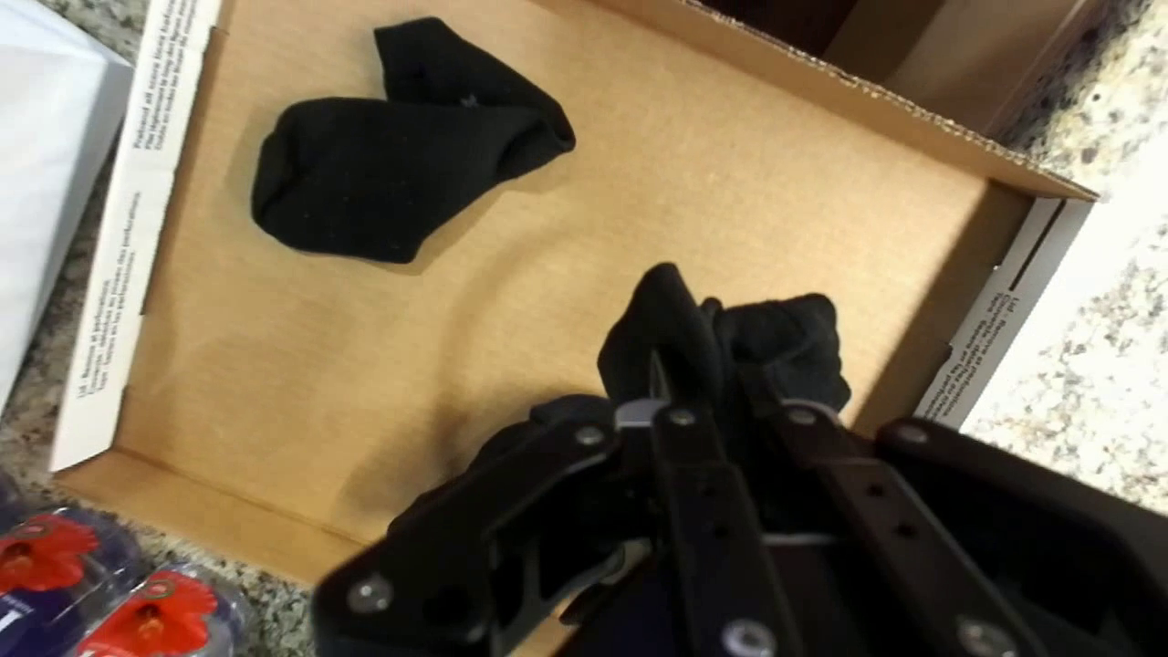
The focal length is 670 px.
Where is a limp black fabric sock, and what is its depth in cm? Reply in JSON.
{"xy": [375, 165], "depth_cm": 31.4}
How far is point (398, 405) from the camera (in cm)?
35.8
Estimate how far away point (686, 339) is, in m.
0.155
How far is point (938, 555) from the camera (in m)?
0.084
